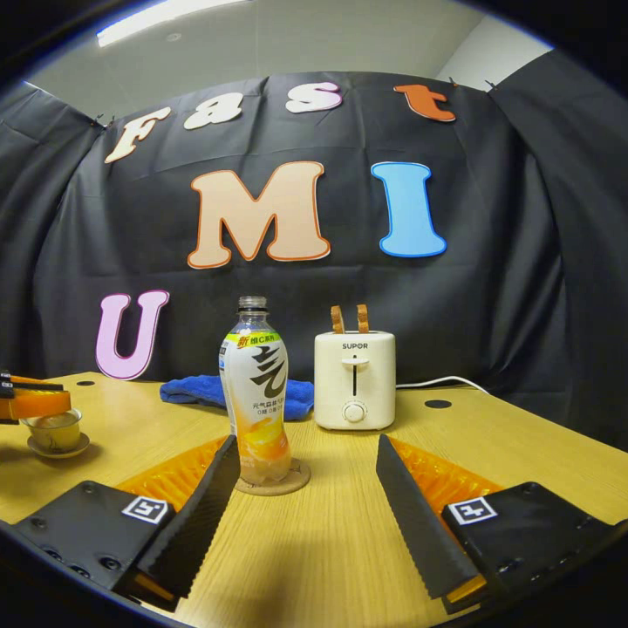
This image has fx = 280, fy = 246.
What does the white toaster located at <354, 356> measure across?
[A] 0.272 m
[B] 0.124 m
B
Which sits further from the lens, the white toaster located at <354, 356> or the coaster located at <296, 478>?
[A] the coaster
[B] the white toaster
B
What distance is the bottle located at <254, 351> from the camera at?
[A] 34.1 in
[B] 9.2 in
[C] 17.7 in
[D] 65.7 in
B
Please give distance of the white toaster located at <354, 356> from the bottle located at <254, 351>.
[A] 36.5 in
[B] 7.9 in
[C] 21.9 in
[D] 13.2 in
B
